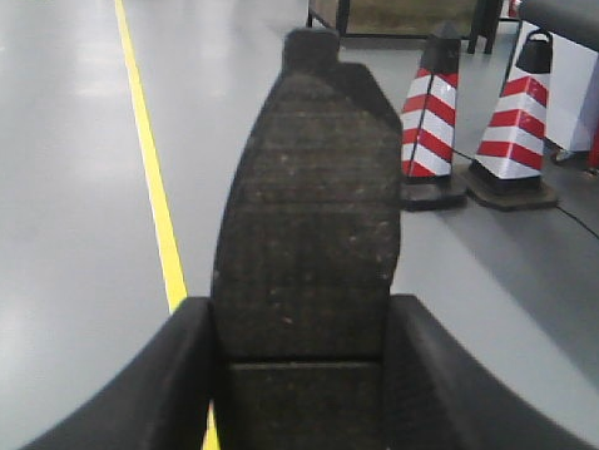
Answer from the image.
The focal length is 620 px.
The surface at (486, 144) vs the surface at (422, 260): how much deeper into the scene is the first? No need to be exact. 0.4 m
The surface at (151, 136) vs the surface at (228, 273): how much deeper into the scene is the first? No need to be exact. 2.5 m
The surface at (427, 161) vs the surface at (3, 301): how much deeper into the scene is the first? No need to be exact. 0.7 m
